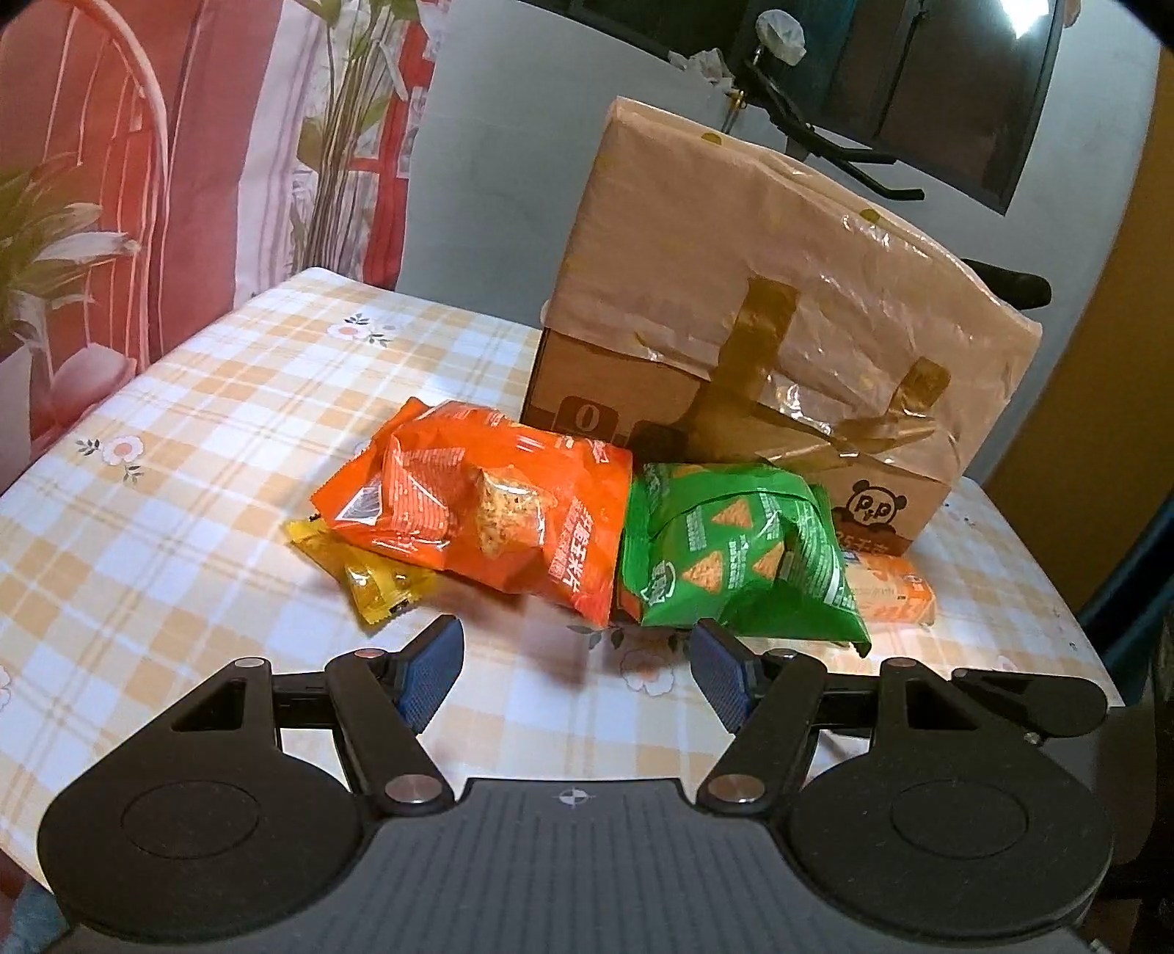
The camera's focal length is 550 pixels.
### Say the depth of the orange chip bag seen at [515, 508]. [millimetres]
Roughly 222 millimetres.

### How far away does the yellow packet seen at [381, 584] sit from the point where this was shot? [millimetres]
Roughly 226 millimetres.

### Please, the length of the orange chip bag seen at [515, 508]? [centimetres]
Roughly 12.8 centimetres.

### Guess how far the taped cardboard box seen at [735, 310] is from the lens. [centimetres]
Roughly 27.1 centimetres.

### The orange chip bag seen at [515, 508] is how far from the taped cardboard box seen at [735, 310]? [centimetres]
Roughly 15.9 centimetres.

